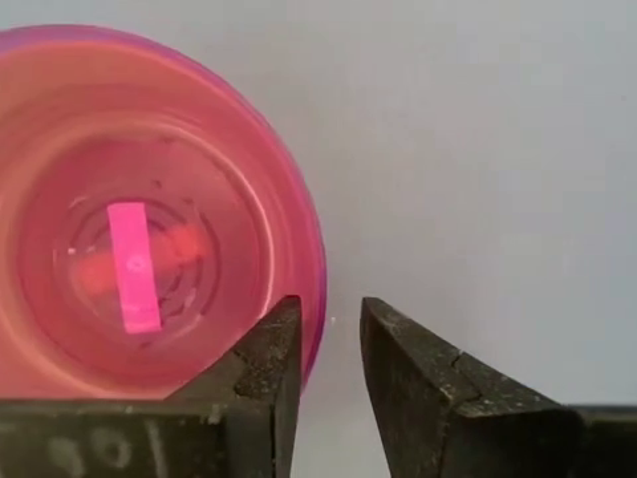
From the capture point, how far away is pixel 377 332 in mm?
90

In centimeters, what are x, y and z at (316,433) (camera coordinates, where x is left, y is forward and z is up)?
(0.1, 16.3, -7.4)

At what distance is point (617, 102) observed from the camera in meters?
0.17

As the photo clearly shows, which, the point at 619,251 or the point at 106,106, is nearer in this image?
the point at 106,106

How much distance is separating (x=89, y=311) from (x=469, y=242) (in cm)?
13.6

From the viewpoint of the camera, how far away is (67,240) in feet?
0.41

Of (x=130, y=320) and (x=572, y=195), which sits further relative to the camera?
(x=572, y=195)

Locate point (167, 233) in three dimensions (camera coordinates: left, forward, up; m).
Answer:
(0.047, 0.131, 0.002)

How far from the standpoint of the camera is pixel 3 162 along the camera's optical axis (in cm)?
11.6

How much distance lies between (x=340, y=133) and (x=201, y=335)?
0.09m

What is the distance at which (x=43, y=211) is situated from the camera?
12.4cm

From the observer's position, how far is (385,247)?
16.5 centimetres

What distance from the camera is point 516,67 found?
0.17 meters

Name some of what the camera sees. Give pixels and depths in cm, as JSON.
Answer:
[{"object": "magenta bowl", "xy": [89, 226], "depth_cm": 12.7}]

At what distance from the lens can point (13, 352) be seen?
11.9cm

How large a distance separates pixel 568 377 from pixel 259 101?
16.0 centimetres

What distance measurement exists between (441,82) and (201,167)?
3.80 inches
